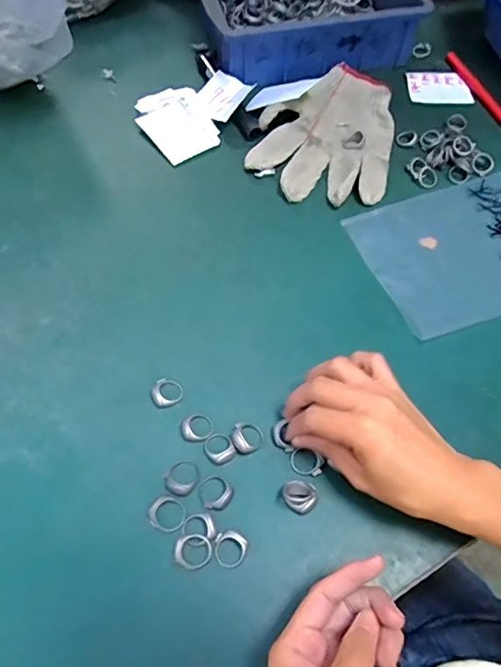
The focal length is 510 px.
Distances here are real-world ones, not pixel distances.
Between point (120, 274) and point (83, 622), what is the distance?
0.268m

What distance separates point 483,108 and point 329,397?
1.503 ft

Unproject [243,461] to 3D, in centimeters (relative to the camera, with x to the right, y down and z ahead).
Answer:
(-0.5, 9.3, 36.9)

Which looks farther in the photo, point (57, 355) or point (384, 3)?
point (384, 3)

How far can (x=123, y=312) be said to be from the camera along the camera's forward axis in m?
0.428

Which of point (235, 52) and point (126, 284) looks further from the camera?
point (235, 52)

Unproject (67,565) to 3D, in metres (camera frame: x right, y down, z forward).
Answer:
(-0.119, 0.151, 0.332)

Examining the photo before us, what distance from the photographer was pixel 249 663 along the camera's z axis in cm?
31.0

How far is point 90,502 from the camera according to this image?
35.2 cm

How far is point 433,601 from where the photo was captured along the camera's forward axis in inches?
18.87

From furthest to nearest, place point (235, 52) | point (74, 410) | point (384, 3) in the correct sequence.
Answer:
point (384, 3) → point (235, 52) → point (74, 410)

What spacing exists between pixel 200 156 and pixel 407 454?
37.4 centimetres

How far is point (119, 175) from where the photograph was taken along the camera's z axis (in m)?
0.515

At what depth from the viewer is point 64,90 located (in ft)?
1.882

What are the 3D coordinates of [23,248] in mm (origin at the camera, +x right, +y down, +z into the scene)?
(-205, -77, 460)

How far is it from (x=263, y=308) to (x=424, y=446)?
183mm

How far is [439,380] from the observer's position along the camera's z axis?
1.331 feet

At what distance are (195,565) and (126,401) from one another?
0.129 m

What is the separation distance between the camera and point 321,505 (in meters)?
0.357

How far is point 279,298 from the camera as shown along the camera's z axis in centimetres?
45.1

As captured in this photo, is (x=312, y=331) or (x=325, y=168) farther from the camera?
(x=325, y=168)

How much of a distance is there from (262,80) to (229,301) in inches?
11.78

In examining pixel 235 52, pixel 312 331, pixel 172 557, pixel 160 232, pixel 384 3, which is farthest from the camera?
pixel 384 3
